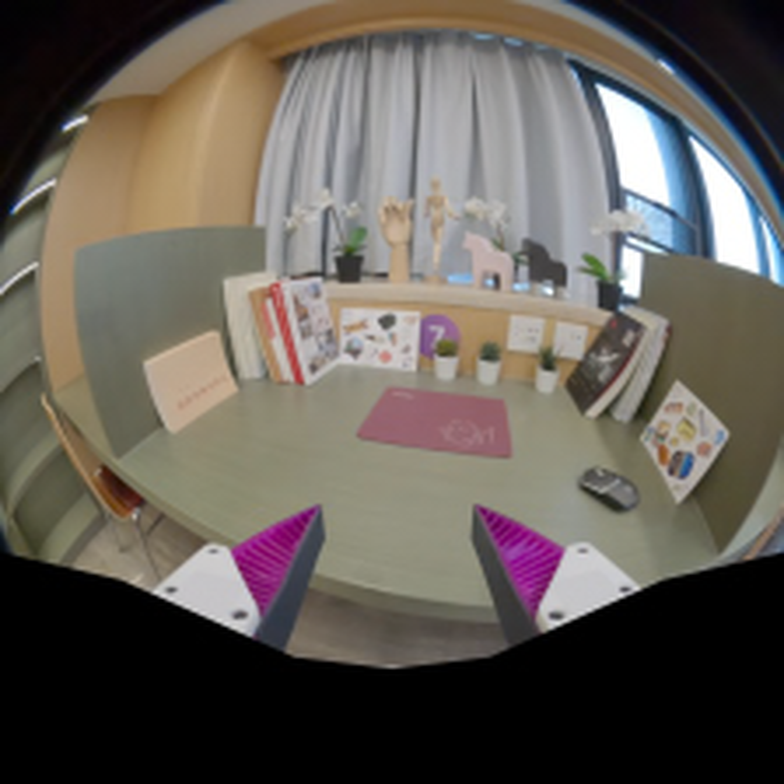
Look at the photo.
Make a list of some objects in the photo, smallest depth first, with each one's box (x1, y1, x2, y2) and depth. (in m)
1. black computer mouse: [581, 466, 640, 511], 0.339 m
2. white orchid plant: [578, 210, 648, 284], 0.506 m
3. book: [567, 312, 648, 416], 0.541 m
4. maroon desk mat: [357, 388, 511, 458], 0.559 m
5. book: [270, 284, 304, 385], 0.642 m
6. small potted plant: [536, 346, 560, 392], 0.648 m
7. book: [248, 287, 284, 382], 0.667 m
8. black horse figurine: [518, 238, 567, 294], 0.684 m
9. small potted plant: [476, 343, 500, 385], 0.692 m
10. small potted plant: [434, 340, 458, 382], 0.712 m
11. wooden mannequin figure: [378, 196, 413, 284], 0.716 m
12. book: [224, 273, 276, 378], 0.719 m
13. book: [284, 276, 340, 385], 0.720 m
14. pink horse figurine: [462, 231, 514, 290], 0.722 m
15. wooden mannequin figure: [424, 178, 458, 284], 0.773 m
16. white orchid plant: [284, 189, 368, 256], 0.791 m
17. book: [340, 308, 420, 371], 0.794 m

